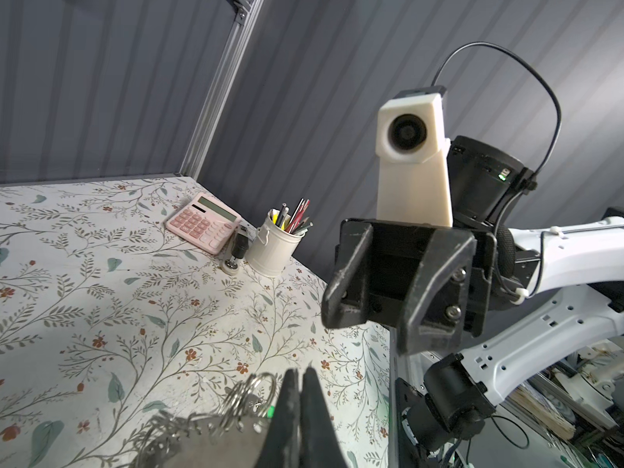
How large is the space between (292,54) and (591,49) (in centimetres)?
60.7

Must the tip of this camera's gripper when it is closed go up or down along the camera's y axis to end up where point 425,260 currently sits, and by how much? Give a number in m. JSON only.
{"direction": "up", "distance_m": 0.037}

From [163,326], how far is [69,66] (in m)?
0.420

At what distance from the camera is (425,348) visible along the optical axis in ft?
0.466

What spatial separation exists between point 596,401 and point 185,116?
165.0cm

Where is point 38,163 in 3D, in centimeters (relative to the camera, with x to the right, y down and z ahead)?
(-48.6, -11.6, 44.1)

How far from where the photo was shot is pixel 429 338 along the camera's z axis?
0.470 feet

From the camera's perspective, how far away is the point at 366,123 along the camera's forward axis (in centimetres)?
65.9

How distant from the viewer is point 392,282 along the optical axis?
0.189 meters

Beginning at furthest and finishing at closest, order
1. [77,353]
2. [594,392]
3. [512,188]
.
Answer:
1. [594,392]
2. [77,353]
3. [512,188]

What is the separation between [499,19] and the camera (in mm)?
556

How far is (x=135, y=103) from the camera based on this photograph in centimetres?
54.1

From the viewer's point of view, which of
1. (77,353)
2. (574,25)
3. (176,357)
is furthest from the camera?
(574,25)

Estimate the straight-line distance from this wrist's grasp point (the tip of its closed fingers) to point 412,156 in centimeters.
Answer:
13.9

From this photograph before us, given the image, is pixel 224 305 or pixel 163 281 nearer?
pixel 163 281

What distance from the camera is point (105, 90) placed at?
18.73 inches

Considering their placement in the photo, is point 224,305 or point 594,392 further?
point 594,392

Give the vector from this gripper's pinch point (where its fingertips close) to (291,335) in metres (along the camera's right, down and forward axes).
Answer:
(-0.034, 0.126, 0.394)

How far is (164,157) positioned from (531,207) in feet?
2.985

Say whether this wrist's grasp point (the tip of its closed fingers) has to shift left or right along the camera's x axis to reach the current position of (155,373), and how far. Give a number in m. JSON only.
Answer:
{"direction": "left", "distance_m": 0.183}

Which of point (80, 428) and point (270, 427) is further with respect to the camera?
point (80, 428)

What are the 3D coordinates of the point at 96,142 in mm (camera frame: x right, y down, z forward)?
(-440, -173, 514)

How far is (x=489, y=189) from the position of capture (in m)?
0.222

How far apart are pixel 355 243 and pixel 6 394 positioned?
33.6 cm

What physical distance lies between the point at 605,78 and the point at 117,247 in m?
0.946

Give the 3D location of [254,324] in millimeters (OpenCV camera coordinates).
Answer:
(-102, 149, 458)

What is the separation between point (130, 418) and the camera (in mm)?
261
